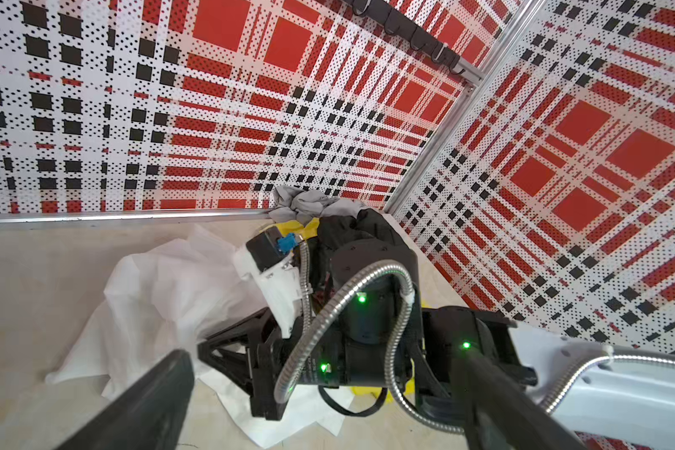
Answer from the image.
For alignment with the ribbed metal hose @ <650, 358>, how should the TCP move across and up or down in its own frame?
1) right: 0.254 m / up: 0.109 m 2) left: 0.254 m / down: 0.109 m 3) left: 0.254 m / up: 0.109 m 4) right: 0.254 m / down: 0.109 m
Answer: 4
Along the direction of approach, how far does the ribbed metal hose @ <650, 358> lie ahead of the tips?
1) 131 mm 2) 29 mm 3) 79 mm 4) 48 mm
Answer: 3
